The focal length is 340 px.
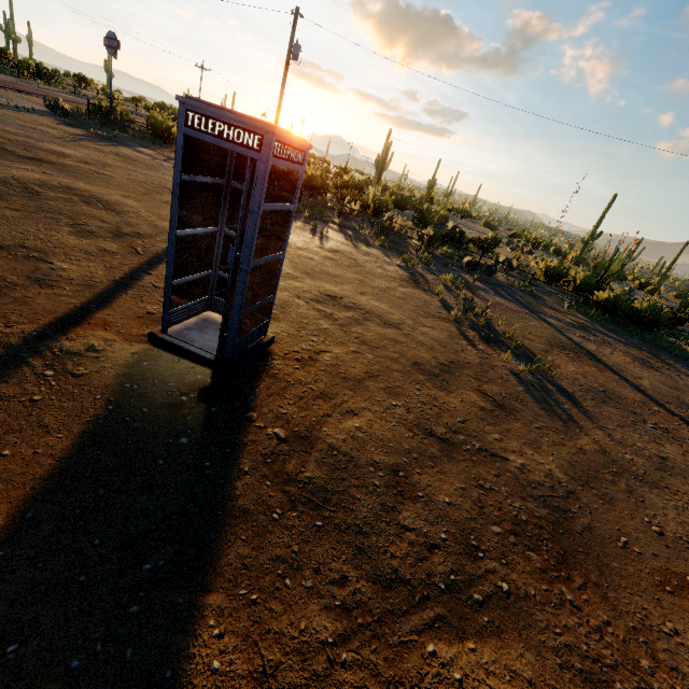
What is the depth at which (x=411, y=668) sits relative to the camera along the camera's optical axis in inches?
86.4

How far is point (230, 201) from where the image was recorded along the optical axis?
4477 millimetres

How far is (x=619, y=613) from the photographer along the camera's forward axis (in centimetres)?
303

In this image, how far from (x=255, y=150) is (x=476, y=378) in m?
5.20

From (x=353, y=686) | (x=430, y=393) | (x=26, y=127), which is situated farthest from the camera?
(x=26, y=127)

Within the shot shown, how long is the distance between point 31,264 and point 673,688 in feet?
27.5

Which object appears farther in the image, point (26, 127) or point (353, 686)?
point (26, 127)

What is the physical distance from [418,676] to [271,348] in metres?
3.88

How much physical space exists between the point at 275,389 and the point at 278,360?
0.69 metres

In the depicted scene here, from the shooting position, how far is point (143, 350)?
4145mm

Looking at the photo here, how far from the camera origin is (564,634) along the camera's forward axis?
106 inches

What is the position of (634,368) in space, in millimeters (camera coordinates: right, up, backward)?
(8948, -747, -10625)

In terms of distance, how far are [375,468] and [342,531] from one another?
807 mm

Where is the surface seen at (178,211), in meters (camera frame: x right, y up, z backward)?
(-1.78, 1.42, -3.68)

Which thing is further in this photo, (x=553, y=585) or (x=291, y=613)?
(x=553, y=585)

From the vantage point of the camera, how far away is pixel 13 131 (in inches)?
456

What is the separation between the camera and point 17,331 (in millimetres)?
3771

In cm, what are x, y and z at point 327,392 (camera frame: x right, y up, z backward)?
(-22, -63, -455)

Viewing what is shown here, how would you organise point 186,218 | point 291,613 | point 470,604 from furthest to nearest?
point 186,218
point 470,604
point 291,613

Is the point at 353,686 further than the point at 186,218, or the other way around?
the point at 186,218

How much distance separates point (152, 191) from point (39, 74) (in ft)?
130

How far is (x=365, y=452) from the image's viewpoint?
372cm

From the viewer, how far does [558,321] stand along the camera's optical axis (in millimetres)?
13336
